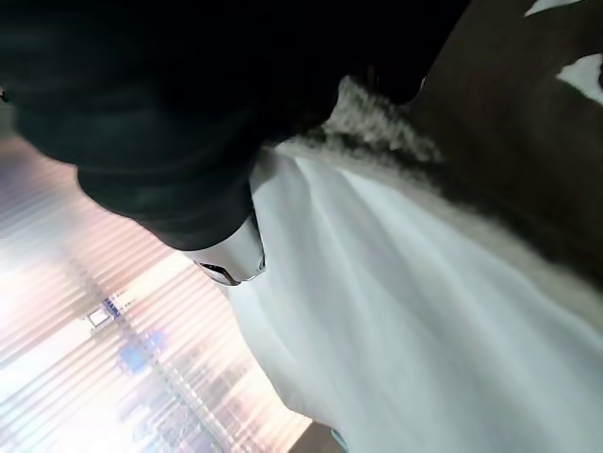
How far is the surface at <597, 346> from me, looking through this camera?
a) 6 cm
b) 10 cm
b
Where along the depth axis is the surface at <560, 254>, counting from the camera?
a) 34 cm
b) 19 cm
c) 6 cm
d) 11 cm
d
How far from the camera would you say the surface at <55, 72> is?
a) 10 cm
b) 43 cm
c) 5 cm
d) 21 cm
a
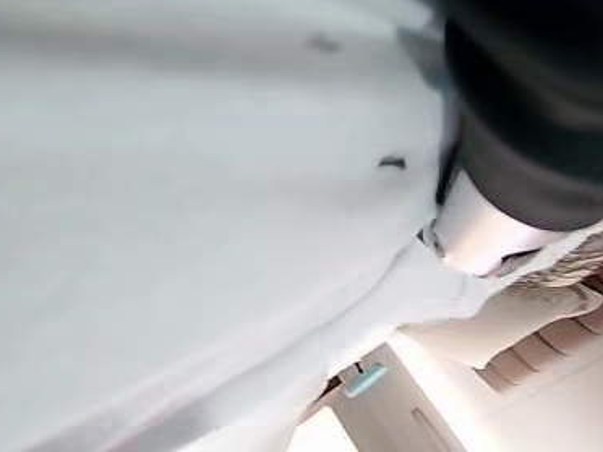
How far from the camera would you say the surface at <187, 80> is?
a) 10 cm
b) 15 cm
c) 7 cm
a
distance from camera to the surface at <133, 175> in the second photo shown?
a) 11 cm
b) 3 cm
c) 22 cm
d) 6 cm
a
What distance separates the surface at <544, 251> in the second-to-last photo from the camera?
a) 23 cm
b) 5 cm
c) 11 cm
c
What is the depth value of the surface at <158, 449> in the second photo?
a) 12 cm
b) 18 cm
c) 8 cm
b
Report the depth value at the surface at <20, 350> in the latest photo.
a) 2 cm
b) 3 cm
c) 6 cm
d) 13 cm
d
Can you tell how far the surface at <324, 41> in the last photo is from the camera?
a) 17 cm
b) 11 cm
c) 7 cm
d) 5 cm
b
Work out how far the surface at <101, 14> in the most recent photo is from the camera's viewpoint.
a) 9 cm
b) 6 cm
a
